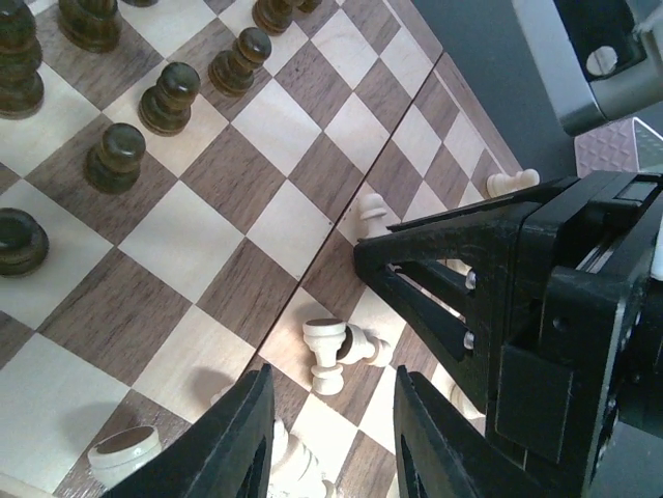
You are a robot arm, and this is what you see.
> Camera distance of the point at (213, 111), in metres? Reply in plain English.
Roughly 0.148 m.
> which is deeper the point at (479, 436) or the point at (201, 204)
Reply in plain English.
The point at (201, 204) is deeper.
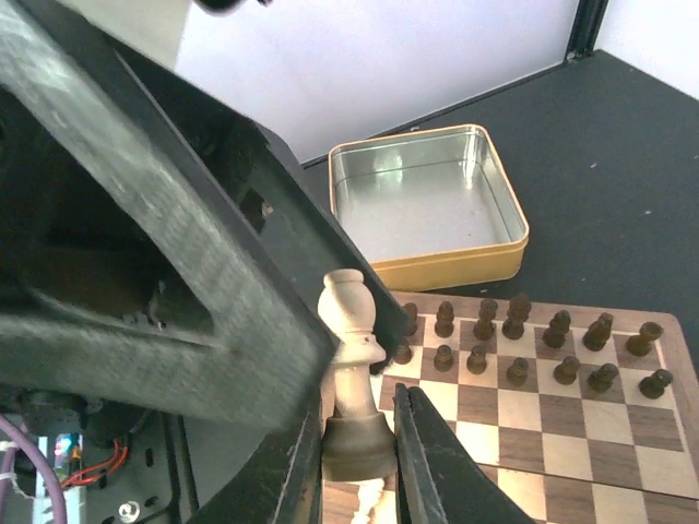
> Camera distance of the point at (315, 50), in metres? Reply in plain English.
Roughly 0.550 m.
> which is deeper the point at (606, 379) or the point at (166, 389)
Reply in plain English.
The point at (606, 379) is deeper.
